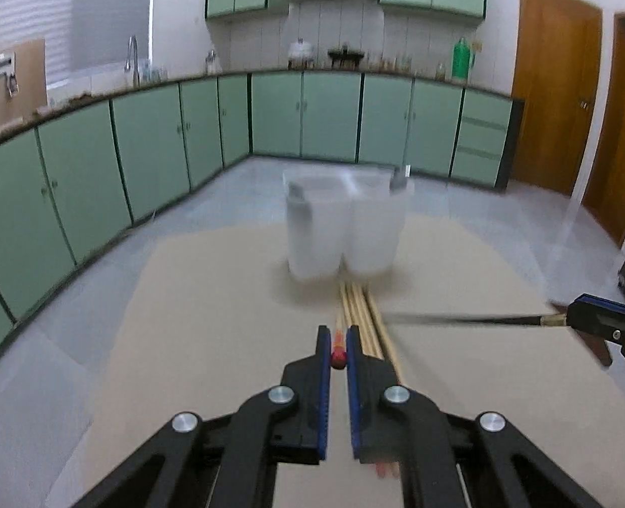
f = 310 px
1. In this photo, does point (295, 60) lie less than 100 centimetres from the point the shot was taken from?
No.
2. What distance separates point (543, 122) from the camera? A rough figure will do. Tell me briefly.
About 200 centimetres.
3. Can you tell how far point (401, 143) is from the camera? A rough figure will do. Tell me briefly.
Roughly 213 centimetres.
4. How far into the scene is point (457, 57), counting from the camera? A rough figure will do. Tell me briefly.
Roughly 167 centimetres from the viewpoint.
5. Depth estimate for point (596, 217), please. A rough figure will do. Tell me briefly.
Point (596, 217) sits about 184 centimetres away.
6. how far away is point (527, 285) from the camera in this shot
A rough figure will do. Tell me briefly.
37 centimetres.
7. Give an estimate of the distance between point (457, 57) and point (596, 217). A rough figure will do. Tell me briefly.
That's roughly 184 centimetres.
